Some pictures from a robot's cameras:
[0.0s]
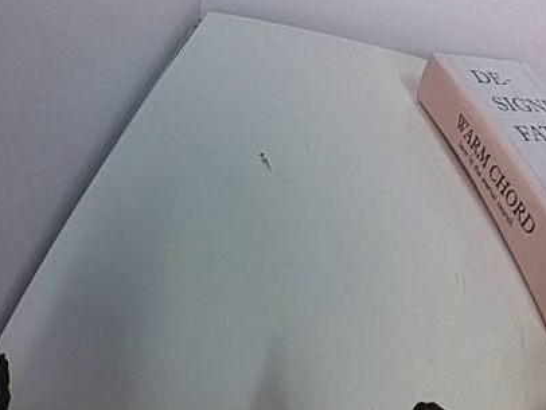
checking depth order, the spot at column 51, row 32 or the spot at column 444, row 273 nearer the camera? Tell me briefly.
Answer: I'd say the spot at column 51, row 32.
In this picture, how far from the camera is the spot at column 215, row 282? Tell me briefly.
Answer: Around 0.213 meters.
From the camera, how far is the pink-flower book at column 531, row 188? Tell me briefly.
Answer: Estimated at 0.241 meters.
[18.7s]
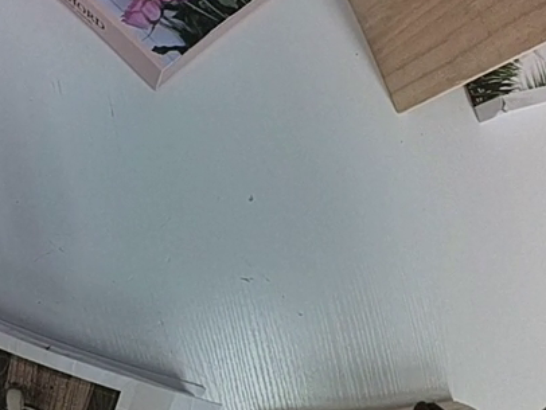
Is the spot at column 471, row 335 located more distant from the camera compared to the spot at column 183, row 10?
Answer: Yes
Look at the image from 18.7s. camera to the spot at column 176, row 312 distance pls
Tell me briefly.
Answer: Maybe 0.323 meters.
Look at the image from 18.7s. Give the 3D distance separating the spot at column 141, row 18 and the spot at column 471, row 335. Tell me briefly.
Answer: The distance is about 0.412 meters.
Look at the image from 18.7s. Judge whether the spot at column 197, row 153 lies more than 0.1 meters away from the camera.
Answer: Yes
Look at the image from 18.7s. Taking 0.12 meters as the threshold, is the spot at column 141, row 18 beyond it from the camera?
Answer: Yes
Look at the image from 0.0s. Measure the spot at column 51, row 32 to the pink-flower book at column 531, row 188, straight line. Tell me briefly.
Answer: I get 0.267 meters.
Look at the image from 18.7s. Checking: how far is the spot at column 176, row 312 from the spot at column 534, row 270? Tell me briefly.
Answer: Looks like 0.398 meters.
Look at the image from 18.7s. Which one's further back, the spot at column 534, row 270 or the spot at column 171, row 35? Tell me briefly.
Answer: Probably the spot at column 534, row 270.
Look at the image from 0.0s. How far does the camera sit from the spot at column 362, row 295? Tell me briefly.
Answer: The camera is 0.220 meters from the spot at column 362, row 295.
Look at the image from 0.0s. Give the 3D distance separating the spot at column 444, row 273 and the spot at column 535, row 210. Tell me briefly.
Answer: Just about 0.070 meters.
